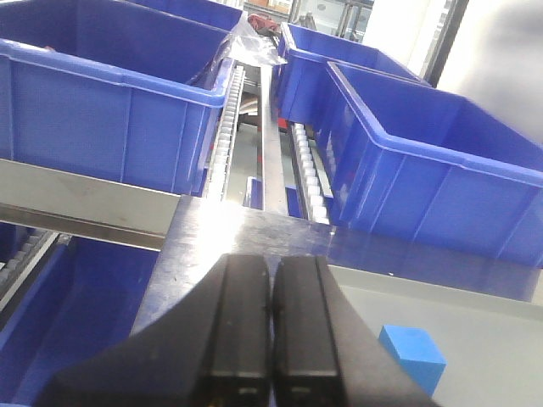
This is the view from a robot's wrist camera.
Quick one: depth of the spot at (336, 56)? ~42.1 inches
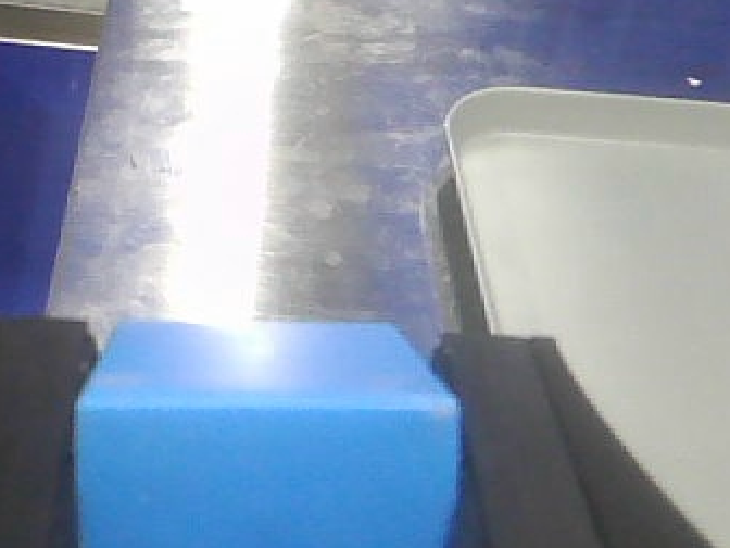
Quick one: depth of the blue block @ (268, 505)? ~3.9 inches
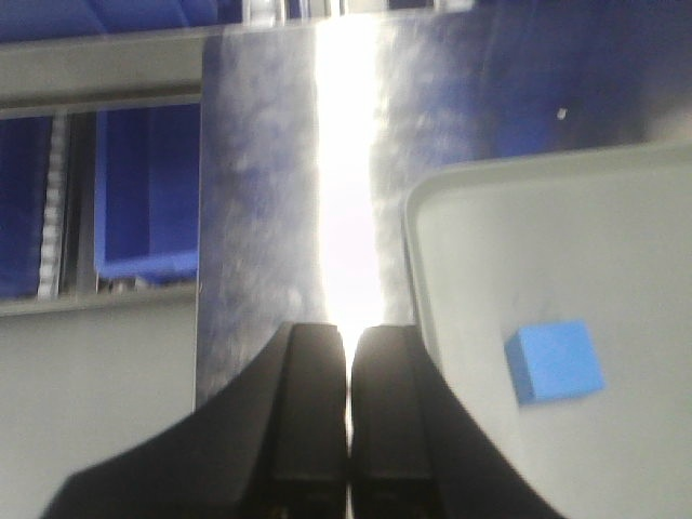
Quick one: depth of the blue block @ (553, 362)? ~10.6 inches
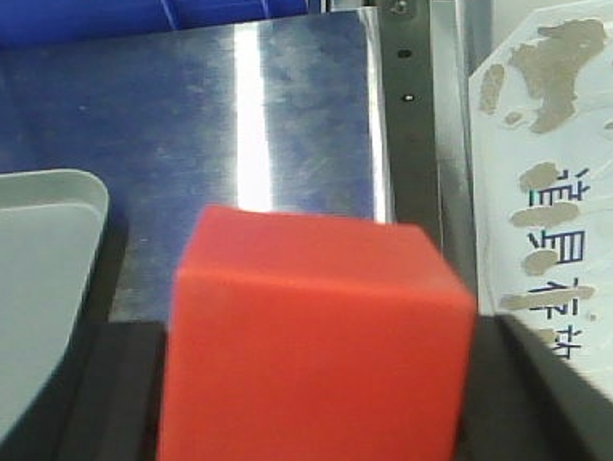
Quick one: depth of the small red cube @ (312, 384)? ~3.6 inches
